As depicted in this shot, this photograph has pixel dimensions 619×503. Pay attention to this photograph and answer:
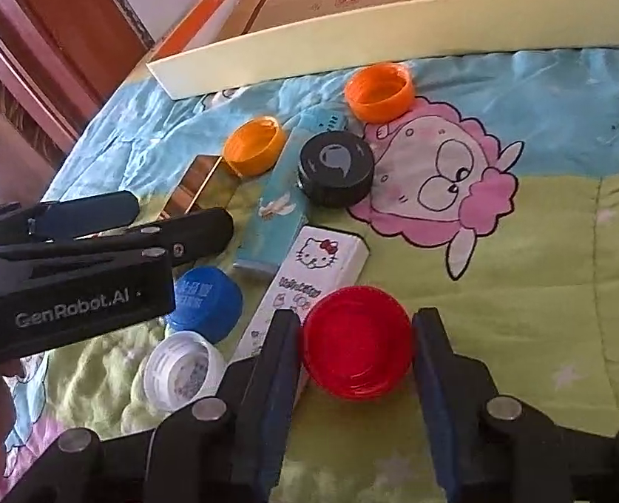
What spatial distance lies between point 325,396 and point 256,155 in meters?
0.109

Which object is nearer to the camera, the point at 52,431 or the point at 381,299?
the point at 381,299

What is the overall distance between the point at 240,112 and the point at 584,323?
0.197 metres

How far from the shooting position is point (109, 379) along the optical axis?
179 mm

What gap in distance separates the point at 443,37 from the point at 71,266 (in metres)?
0.184

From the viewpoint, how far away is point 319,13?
0.270 meters

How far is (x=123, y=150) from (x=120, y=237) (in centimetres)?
16.7

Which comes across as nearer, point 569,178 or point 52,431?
point 569,178

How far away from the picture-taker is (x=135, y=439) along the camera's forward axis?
8.0cm

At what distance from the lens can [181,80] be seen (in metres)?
0.268

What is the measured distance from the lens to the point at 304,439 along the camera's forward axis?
0.428ft

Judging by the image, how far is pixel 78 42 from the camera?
1.103 feet

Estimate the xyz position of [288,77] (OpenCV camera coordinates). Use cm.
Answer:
(-1.3, -9.9, 24.6)

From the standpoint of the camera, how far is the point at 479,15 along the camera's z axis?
174 mm

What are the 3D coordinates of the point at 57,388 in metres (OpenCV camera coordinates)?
(-0.122, 0.068, 0.189)

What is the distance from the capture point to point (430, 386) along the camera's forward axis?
0.093 m

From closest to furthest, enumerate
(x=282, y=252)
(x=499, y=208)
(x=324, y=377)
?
1. (x=324, y=377)
2. (x=499, y=208)
3. (x=282, y=252)

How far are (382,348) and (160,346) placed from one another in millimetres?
85

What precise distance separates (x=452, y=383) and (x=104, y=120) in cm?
33.7

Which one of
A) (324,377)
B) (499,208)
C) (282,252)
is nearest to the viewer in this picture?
(324,377)

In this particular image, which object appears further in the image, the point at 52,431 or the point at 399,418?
the point at 52,431

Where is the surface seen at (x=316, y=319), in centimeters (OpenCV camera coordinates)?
(0.2, 1.9, 12.3)

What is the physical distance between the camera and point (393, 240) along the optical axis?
0.156m
